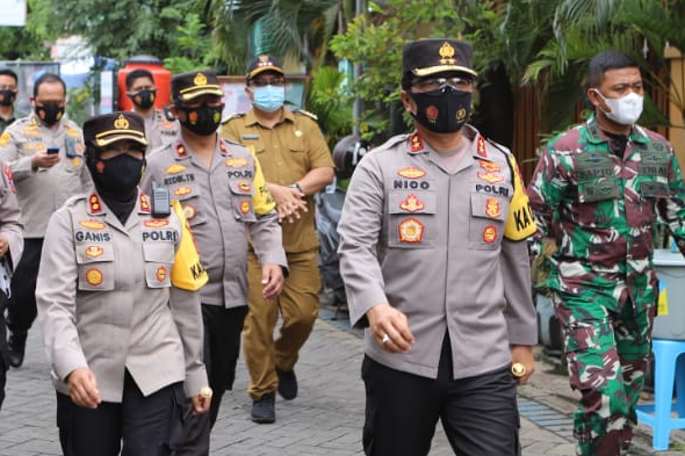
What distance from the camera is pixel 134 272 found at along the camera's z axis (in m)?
5.35

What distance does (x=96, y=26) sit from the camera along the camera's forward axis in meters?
23.6

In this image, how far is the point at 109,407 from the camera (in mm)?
5315

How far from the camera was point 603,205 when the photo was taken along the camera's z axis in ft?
20.7

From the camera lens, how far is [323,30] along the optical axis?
16.2m

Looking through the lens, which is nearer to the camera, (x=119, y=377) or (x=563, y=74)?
(x=119, y=377)

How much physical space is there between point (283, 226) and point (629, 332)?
2888 mm

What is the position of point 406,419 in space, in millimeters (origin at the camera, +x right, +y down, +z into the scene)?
(217, 654, 5070)

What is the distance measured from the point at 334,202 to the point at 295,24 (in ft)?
11.1

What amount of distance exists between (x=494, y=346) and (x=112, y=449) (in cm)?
145

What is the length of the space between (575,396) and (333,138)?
5.47 meters

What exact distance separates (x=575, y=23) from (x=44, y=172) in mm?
3749

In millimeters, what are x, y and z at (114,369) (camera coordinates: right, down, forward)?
(-828, 515, 5289)

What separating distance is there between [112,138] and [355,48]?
23.1 feet

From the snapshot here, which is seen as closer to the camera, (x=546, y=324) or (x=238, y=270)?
(x=238, y=270)

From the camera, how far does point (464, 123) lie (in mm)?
5199

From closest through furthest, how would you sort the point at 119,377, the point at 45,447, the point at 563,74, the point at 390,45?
the point at 119,377 < the point at 45,447 < the point at 563,74 < the point at 390,45

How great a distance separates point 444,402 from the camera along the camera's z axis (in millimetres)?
5115

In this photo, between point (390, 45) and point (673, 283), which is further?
point (390, 45)

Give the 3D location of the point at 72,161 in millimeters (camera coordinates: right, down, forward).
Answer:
(-1869, -457, 10031)

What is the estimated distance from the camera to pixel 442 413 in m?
5.16

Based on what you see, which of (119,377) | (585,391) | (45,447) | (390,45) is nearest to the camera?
(119,377)

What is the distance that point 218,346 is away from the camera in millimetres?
7142
